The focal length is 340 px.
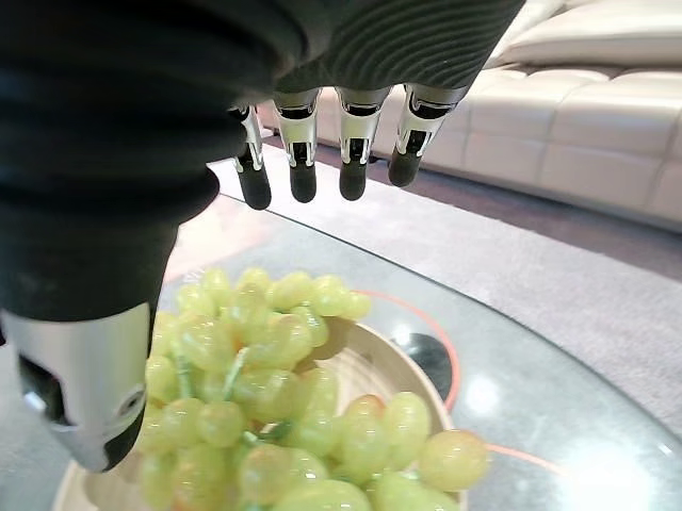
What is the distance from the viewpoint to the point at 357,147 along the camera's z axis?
0.152m

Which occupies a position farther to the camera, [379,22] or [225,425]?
[225,425]

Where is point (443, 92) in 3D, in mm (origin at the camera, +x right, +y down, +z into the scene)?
(36, -53, 100)

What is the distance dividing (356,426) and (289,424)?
0.094ft

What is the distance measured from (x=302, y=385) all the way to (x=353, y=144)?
11.1 cm

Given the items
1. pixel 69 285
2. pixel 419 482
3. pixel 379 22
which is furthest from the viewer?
pixel 419 482

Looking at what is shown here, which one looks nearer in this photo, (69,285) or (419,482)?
(69,285)

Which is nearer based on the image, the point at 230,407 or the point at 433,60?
the point at 433,60

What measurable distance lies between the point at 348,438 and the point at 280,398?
1.29 inches

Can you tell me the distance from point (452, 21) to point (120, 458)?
12.0 cm

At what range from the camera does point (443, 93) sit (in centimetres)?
10.0

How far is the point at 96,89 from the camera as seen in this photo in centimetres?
4.1

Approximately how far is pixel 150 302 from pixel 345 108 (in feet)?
0.330

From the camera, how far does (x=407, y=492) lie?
0.411 feet

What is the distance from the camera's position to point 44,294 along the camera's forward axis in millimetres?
50

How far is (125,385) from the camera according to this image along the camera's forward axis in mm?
67

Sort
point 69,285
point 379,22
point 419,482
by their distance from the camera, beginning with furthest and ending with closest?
point 419,482 > point 379,22 > point 69,285

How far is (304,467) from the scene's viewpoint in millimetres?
124

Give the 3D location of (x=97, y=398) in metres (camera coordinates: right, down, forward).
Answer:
(-0.042, 0.024, 0.064)

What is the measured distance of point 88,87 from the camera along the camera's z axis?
1.61 inches

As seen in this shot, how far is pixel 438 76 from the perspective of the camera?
90mm

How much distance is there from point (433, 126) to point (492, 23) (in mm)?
68

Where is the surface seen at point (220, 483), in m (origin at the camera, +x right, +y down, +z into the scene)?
(-0.040, 0.082, 0.131)
